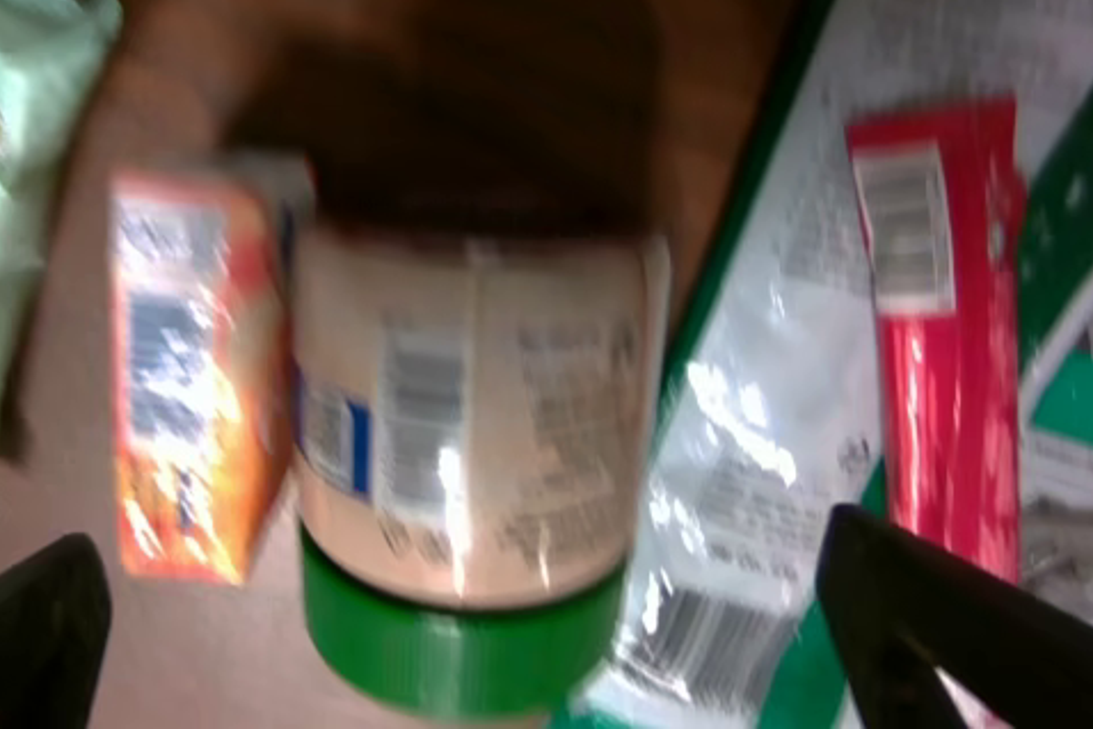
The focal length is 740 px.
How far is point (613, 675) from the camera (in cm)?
18.9
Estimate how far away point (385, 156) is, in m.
0.164
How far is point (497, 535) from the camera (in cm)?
11.4
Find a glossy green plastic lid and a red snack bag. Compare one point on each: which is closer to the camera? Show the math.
Glossy green plastic lid: at (453, 663), depth ≈ 12.2 cm
Red snack bag: at (940, 188), depth ≈ 14.6 cm
Compare the depths: 12.2 < 14.6
Answer: glossy green plastic lid
